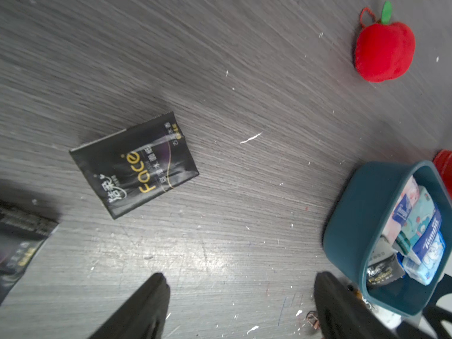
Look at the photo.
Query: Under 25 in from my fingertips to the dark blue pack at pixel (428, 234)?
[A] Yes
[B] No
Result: [A] Yes
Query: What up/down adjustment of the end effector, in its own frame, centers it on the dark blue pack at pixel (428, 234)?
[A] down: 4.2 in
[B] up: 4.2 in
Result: [A] down: 4.2 in
